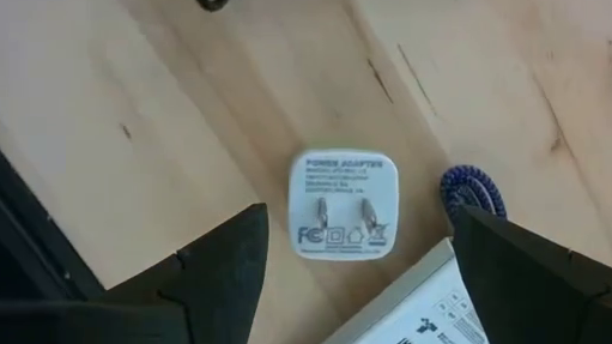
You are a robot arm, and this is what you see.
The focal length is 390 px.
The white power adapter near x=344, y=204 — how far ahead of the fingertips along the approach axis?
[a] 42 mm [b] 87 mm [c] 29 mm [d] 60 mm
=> c
